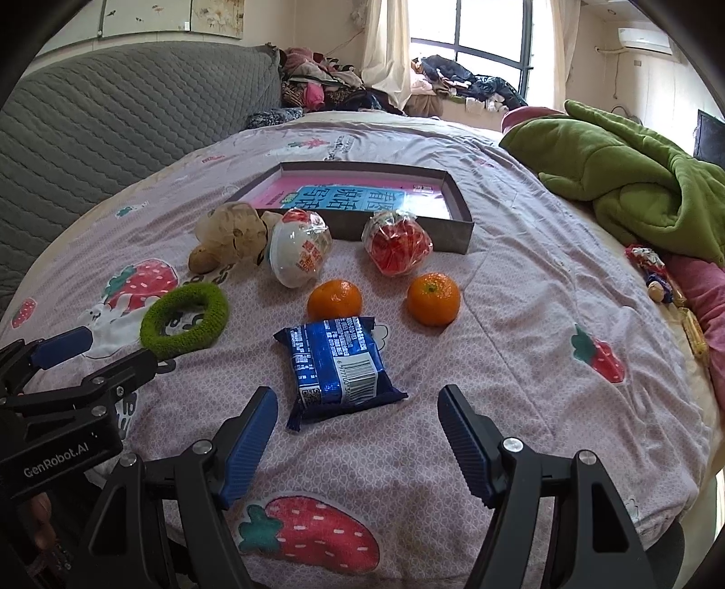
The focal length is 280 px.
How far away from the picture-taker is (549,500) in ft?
0.35

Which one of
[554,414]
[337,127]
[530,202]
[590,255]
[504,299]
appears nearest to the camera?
[554,414]

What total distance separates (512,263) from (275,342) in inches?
9.71

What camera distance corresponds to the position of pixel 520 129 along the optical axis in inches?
23.93

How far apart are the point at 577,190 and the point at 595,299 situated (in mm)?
458

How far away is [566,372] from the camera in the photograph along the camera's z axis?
167 millimetres

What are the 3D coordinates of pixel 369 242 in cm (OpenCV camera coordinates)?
(0.8, -6.3, 22.8)

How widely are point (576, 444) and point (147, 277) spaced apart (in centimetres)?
40.6

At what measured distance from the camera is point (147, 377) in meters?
0.12

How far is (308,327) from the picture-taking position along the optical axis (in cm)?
16.7

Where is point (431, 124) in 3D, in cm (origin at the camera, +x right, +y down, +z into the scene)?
(36.4, -98.2, 114.0)

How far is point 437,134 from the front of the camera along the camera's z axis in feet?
2.47

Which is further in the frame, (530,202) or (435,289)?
(530,202)

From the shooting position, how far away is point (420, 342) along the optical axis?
192 mm

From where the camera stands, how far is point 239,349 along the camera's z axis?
177mm

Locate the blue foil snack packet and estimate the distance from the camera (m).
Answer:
(334,366), 0.151 m

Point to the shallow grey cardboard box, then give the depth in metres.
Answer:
(462, 222), 0.257 metres

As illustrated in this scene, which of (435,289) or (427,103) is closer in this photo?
(435,289)

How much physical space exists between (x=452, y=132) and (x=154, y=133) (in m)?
1.21
